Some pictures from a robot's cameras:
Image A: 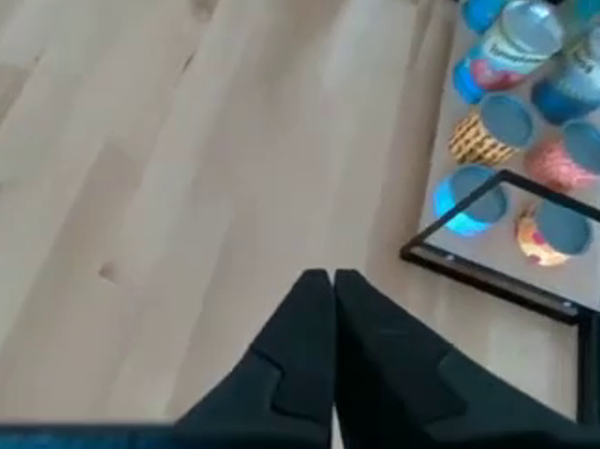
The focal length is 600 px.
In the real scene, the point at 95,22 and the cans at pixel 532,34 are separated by 45.1 cm, point to point.
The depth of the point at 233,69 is 65.4 cm.
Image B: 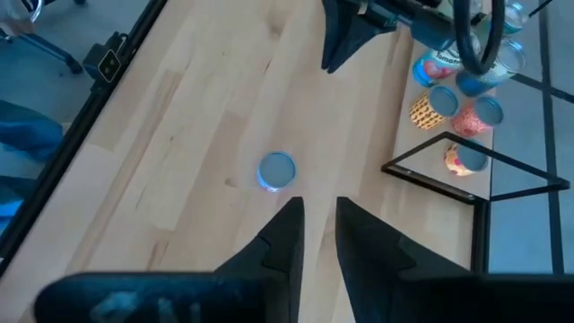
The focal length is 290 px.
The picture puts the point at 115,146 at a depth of 47.6 cm.
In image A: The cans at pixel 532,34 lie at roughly 60.8 cm from the camera.
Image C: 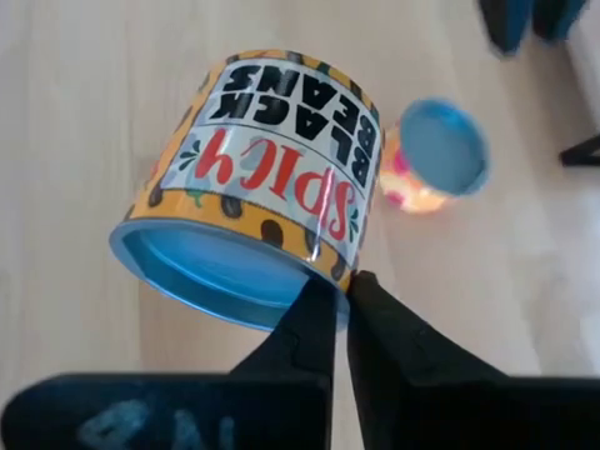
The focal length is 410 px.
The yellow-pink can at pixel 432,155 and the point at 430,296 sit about 8.5 cm from each other.
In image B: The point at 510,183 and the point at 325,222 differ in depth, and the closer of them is the point at 325,222.
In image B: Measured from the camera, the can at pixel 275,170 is 50.6 cm away.
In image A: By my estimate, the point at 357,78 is 70.4 cm from the camera.
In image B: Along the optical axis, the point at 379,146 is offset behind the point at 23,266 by 17.2 cm.
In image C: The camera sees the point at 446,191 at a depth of 23.5 cm.
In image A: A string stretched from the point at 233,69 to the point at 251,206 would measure 16.6 cm.
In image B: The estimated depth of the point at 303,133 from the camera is 55.2 cm.
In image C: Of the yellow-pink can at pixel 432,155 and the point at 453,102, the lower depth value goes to the yellow-pink can at pixel 432,155.
